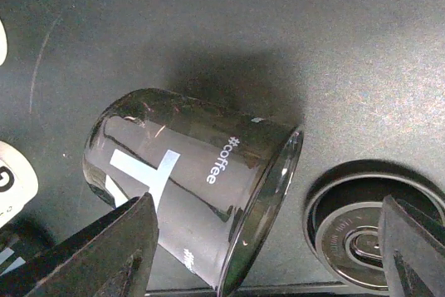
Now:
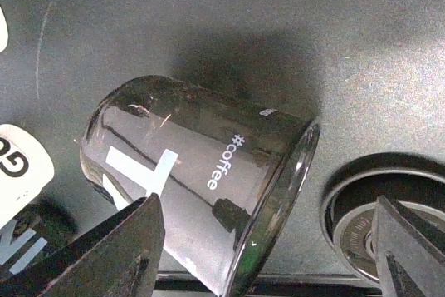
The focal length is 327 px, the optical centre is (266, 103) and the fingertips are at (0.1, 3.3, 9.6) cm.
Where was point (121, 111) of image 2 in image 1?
[122, 121]
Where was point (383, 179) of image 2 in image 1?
[359, 183]
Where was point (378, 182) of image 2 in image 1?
[355, 186]
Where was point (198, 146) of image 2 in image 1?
[194, 150]
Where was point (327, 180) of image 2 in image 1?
[309, 188]
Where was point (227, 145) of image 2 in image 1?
[222, 146]
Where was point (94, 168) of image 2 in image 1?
[95, 173]
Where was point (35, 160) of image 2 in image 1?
[20, 175]
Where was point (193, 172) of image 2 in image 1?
[190, 173]
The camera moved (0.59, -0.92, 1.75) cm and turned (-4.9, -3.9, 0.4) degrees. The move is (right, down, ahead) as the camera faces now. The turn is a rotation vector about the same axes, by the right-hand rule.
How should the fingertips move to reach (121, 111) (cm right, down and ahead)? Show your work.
Same point in image 1: (122, 121)
Lens distortion: small
Corrected for the turn = (122, 121) rotated by (4.9, 3.9, -0.4) degrees = (148, 94)
Shift in x = 148 - 121 = 27 px
Pixels from centre = 148 - 266 = -118 px
Depth = (focal length * move right - pixels from centre * move ahead) / shift = (327 * 0.59 - (-118) * 1.75) / 27 = (192.93 - (-206.5)) / 27 = 399.43 / 27 = 14.8 cm
Right of the camera = (x - centre x) * depth / focal length = (121 - 266) * 14.8 / 327 = -6.6 cm
Down from the camera = (y - centre y) * depth / focal length = (111 - 103) * 14.8 / 327 = 0.4 cm
From the fingertips = (right, down, depth) - fingertips = (-6.6, 0.4, 14.8) - (0.1, 3.3, 9.6) = (-6.7, -2.9, 5.2) cm
Would closing now pinch that exact spot? no
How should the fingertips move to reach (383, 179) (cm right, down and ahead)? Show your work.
Same point in image 1: (359, 183)
Lens distortion: small
Corrected for the turn = (359, 183) rotated by (4.9, 3.9, -0.4) degrees = (382, 155)
Shift in y = 155 - 179 = -24 px
Pixels from centre = 155 - 103 = 52 px
Depth = (focal length * move down - pixels from centre * move ahead) / shift = (327 * (-0.92) - 52 * 1.75) / (-24) = (-300.84 - 91) / (-24) = -391.84 / (-24) = 16.3 cm
Right of the camera = (x - centre x) * depth / focal length = (383 - 266) * 16.3 / 327 = 5.8 cm
Down from the camera = (y - centre y) * depth / focal length = (179 - 103) * 16.3 / 327 = 3.8 cm
From the fingertips = (right, down, depth) - fingertips = (5.8, 3.8, 16.3) - (0.1, 3.3, 9.6) = (5.7, 0.5, 6.7) cm
Would closing now pinch that exact spot? no
